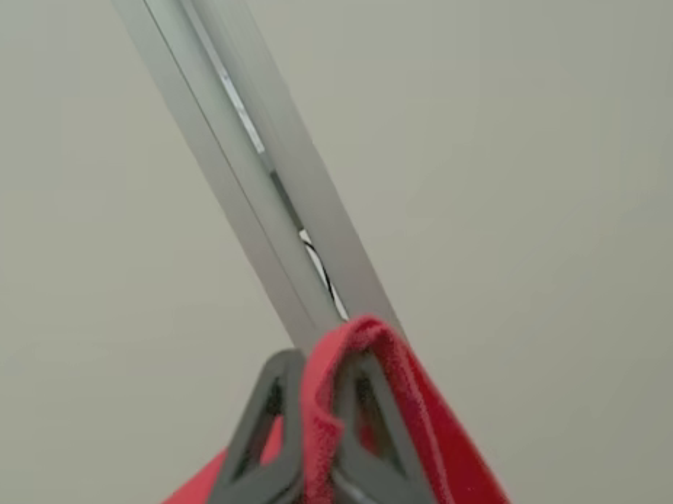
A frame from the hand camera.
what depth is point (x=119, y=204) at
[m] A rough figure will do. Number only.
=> 0.50
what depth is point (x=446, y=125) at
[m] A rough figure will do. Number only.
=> 0.45
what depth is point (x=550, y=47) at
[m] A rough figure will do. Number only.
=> 0.43
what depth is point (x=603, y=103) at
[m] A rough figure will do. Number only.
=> 0.43
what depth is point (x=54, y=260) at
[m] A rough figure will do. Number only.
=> 0.51
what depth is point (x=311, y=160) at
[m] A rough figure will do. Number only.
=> 0.47
